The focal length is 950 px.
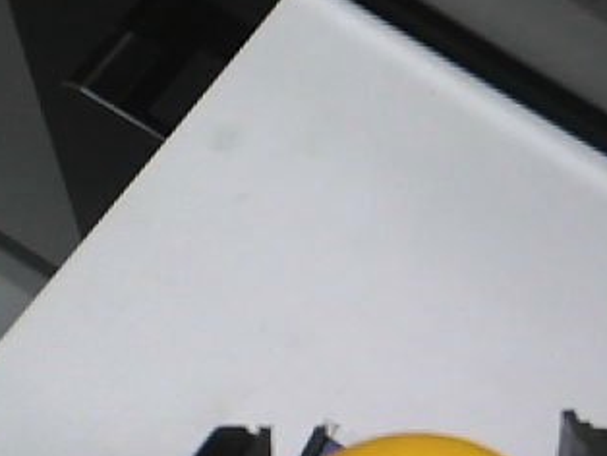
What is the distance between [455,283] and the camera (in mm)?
319

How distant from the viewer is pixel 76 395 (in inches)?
11.58

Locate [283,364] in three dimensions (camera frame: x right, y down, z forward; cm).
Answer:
(-0.6, 4.4, 30.3)

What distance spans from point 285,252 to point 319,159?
0.038 m

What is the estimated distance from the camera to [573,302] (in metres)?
0.320

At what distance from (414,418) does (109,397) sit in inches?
3.72

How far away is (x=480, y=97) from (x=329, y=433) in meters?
0.138

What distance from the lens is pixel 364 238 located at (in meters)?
0.323

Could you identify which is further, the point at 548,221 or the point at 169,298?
the point at 548,221

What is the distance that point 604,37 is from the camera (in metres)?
0.307

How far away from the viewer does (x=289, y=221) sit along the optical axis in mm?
324

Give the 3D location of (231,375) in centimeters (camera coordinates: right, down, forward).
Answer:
(-2.3, 4.7, 30.1)

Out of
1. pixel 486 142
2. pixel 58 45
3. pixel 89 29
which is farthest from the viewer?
pixel 58 45

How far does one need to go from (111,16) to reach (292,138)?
0.668 ft

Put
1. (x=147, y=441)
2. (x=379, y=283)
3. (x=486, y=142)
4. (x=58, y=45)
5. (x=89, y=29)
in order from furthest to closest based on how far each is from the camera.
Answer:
(x=58, y=45)
(x=89, y=29)
(x=486, y=142)
(x=379, y=283)
(x=147, y=441)

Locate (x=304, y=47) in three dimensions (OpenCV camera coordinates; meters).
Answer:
(0.001, -0.066, 0.352)

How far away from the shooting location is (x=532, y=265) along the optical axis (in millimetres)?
324

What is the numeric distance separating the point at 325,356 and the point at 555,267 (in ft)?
0.288

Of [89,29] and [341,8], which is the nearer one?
[341,8]

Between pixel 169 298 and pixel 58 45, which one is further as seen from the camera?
pixel 58 45

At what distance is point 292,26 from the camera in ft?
1.165

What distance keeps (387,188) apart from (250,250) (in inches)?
2.10

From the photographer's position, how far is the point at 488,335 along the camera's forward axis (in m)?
0.312
